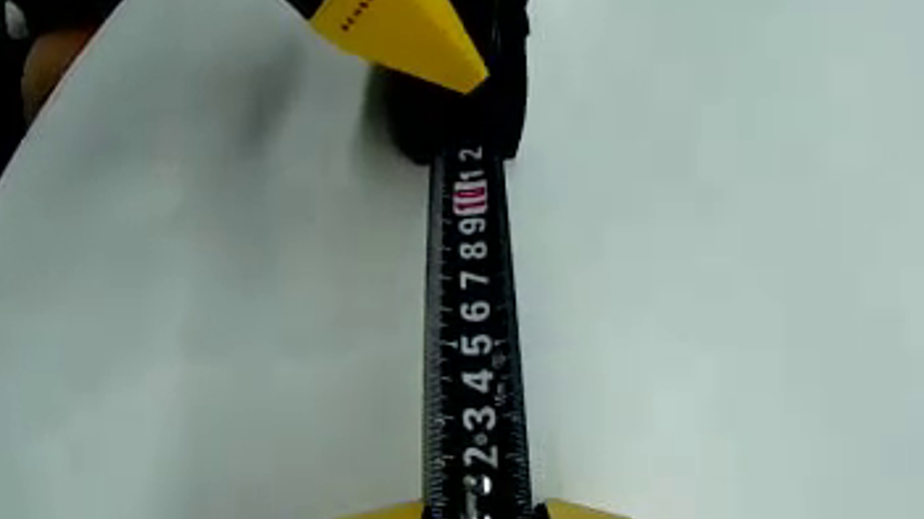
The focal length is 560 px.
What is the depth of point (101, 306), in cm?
16.8
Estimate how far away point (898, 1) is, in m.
0.267
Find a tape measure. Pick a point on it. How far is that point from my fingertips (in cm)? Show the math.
Where the fingertips would meet: pixel (512, 494), depth ≈ 12.5 cm
Tape measure: pixel (475, 393), depth ≈ 12.7 cm
Ahead = object depth − fingertip depth = 12.7 − 12.5 = 0.2 cm
Right of the fingertips ≈ -0.9 cm
Down from the fingertips ≈ -2.6 cm
Total distance = √(ahead² + right² + down²) = √(0.2² + (-0.9)² + (-2.6)²) = 2.8 cm
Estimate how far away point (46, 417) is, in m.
0.142
